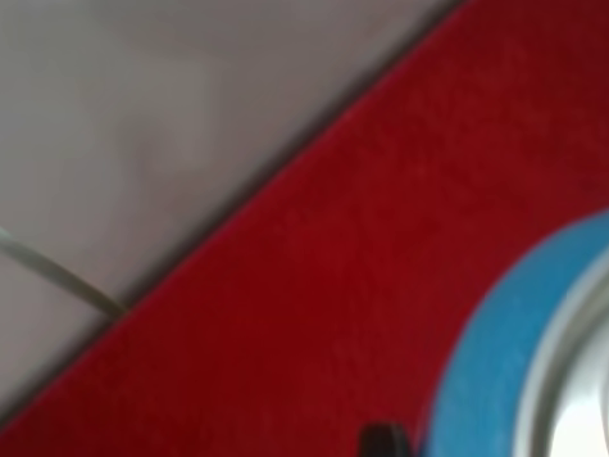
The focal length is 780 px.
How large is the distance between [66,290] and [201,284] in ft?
0.14

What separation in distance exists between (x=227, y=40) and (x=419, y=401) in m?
0.12

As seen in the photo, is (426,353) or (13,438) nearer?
(426,353)

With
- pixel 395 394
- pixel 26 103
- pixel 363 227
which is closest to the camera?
pixel 26 103

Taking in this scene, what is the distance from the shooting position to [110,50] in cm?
21.1

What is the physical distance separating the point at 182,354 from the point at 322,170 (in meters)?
0.08

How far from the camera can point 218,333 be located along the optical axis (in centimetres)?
26.0

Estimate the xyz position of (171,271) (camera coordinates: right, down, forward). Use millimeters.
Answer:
(-48, 15, 279)

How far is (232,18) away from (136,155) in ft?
0.17

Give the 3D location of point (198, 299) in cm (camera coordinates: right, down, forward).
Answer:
(-3.6, 2.4, 26.7)

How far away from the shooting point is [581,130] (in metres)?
0.26

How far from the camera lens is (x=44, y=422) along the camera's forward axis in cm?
26.3

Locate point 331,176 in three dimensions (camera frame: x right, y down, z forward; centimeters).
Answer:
(0.9, -1.8, 27.3)

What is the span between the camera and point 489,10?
0.931 feet

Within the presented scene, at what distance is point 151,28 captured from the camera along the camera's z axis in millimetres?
215

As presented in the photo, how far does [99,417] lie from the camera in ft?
0.85

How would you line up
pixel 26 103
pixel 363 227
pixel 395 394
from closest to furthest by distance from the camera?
pixel 26 103
pixel 395 394
pixel 363 227

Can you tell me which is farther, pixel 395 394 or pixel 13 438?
pixel 13 438

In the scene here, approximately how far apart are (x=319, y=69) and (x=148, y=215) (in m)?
0.08

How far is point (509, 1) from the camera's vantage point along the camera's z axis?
28.3cm

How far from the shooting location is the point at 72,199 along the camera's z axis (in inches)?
9.23

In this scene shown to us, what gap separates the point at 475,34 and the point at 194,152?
0.365 ft
